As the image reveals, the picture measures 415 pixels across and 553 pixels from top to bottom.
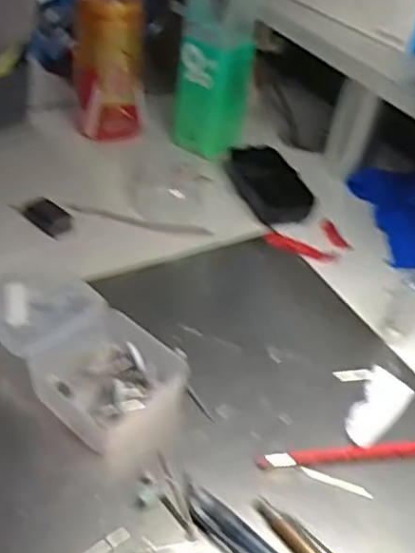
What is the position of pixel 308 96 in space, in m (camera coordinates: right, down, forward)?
(0.132, -0.237, 0.835)

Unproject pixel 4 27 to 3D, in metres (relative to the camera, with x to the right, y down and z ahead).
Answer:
(-0.225, -0.276, 0.688)

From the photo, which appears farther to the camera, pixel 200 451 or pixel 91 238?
pixel 91 238

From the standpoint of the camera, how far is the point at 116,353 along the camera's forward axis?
0.414m

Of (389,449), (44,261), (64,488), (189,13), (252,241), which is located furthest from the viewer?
(189,13)

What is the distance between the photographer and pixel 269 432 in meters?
0.387

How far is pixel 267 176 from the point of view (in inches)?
23.56

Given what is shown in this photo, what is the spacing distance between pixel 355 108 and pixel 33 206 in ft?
1.025

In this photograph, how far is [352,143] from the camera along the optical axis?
2.065 feet

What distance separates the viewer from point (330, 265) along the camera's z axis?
53.8 centimetres

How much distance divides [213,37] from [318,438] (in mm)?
400

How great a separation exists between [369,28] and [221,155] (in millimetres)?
174

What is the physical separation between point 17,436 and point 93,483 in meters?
0.057

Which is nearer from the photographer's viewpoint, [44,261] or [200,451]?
[200,451]

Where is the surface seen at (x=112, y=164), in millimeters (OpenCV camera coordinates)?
(-96, -112, 630)

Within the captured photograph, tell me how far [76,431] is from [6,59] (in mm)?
375

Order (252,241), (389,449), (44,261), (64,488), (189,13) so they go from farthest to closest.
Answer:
(189,13) > (252,241) > (44,261) > (389,449) > (64,488)

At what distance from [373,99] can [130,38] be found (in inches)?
9.07

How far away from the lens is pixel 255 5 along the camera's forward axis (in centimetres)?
57.9

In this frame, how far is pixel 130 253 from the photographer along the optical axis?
1.676ft

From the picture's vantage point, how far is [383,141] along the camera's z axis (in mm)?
619

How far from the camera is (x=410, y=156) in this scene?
623 mm

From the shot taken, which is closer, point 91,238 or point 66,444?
point 66,444
